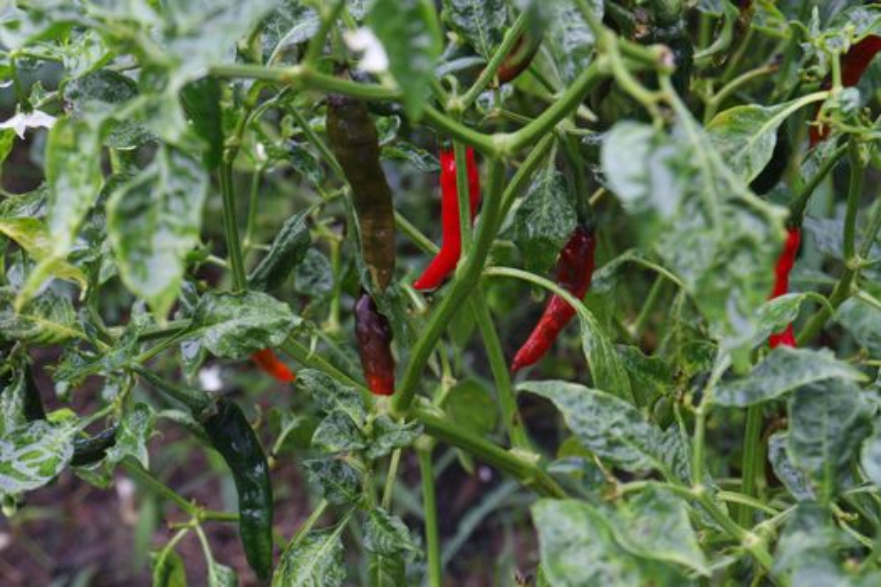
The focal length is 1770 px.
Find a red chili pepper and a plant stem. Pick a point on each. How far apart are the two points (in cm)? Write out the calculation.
Red chili pepper: pixel (450, 220), depth: about 83.4 cm
Plant stem: pixel (455, 292), depth: about 74.1 cm
Offset across the image: about 3.4 cm
Depth offset = 83.4 - 74.1 = 9.3 cm
Total distance = sqrt(offset across the image^2 + depth offset^2) = sqrt(3.4^2 + 9.3^2) = 9.9 cm
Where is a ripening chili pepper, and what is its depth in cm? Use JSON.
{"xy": [364, 181], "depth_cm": 74.6}
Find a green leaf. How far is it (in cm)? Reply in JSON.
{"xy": [698, 218], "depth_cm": 56.9}
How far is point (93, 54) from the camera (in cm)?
69.0
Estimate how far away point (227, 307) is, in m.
0.74
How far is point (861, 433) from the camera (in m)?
0.65
